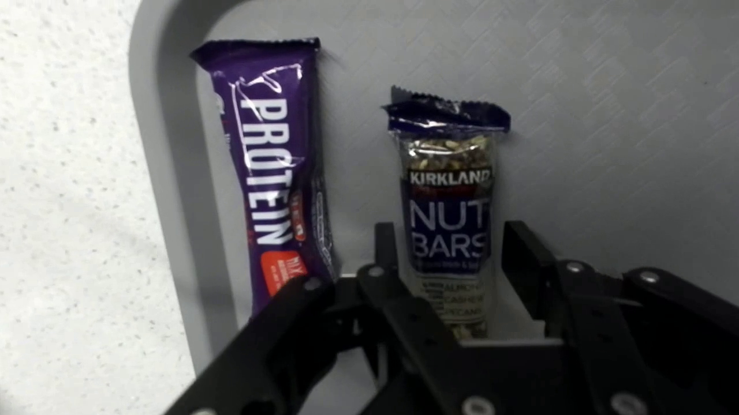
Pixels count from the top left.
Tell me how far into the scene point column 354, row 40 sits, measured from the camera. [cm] 16.3 centimeters
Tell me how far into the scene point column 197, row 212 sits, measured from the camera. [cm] 19.0 centimeters
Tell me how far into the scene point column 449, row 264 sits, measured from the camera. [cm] 17.3 centimeters
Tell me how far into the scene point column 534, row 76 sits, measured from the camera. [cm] 15.9 centimeters
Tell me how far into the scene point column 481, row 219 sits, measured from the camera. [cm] 16.5 centimeters
